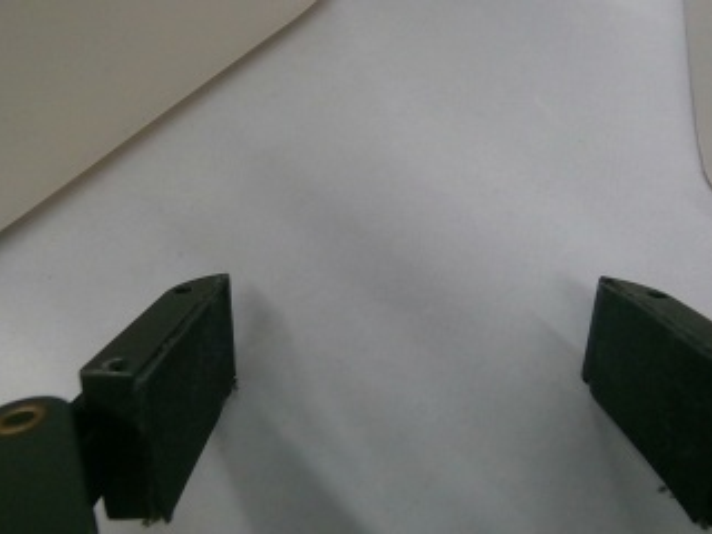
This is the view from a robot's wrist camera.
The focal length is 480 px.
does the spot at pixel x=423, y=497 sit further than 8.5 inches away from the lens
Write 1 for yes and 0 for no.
0
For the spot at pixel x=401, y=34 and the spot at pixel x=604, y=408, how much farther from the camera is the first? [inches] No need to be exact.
Around 3 inches.
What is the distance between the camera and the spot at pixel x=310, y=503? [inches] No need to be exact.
Around 4 inches.
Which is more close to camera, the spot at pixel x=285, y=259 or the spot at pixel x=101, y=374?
The spot at pixel x=101, y=374.
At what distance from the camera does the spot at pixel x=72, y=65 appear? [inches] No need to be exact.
Around 4 inches.
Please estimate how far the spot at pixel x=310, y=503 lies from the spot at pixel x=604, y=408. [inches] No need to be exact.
Around 2 inches.
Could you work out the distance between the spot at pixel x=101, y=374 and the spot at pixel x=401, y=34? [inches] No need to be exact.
Around 6 inches.
